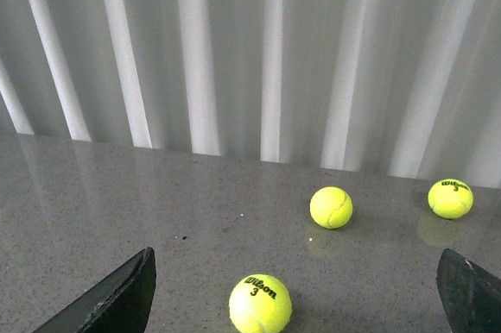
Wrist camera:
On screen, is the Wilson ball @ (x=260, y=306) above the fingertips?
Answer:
No.
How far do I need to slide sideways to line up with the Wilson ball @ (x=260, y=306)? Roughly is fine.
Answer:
It's 0.01 m to the left.
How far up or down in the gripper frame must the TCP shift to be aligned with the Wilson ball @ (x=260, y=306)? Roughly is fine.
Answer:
I'd say 0.21 m down.
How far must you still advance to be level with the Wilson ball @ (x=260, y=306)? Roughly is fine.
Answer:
Around 0.17 m forward.
